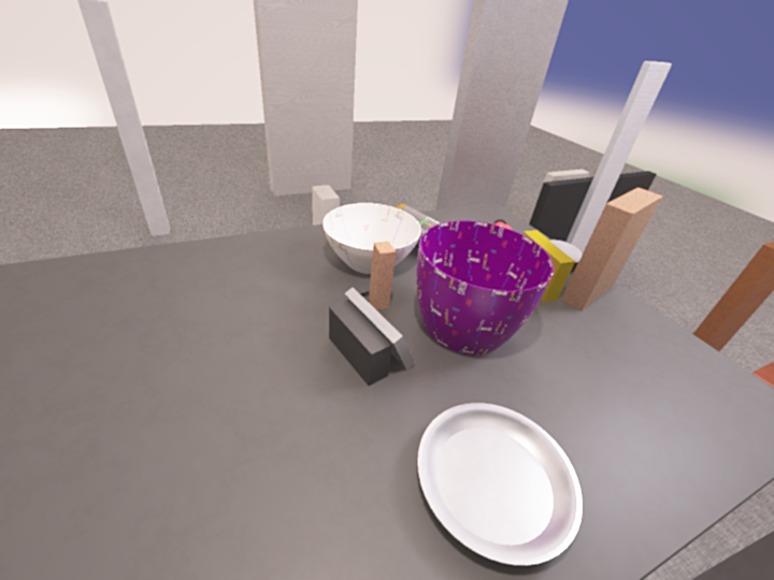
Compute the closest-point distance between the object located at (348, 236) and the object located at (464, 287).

0.055 metres

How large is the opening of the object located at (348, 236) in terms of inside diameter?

0.178 metres

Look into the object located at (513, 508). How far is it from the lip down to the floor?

0.019 metres

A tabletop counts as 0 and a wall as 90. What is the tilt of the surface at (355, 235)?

54°

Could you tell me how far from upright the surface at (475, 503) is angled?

90°

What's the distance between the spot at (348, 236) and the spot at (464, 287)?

0.361 metres

